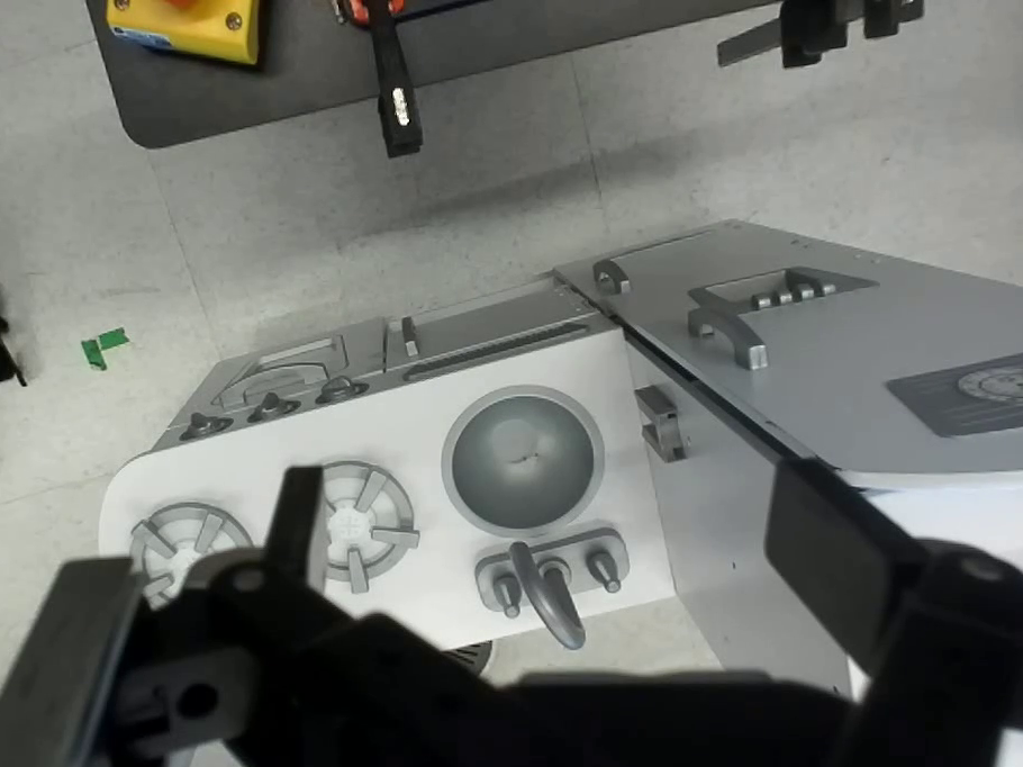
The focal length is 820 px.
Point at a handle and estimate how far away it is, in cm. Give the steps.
Location: (655, 406)
Edges: (652, 386), (667, 462)
Apparent size = √((667 - 652)² + (462 - 386)²) = 77 px
Actual size ≈ 6.9 cm
Depth = focal length × actual size / apparent size = 820 × 6.9 / 77 = 73.5 cm
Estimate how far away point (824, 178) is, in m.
1.213
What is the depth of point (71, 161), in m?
1.195
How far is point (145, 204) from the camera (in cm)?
121.4
